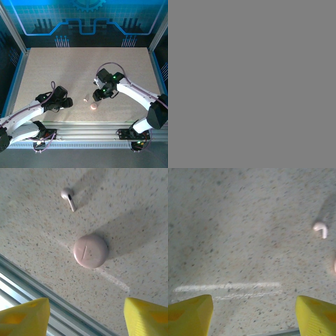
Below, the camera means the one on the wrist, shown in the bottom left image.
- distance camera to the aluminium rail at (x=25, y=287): 10.9 inches
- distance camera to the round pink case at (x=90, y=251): 7.3 inches
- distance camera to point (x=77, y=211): 7.8 inches
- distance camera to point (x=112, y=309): 8.8 inches
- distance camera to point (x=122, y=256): 7.7 inches
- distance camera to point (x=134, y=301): 3.1 inches
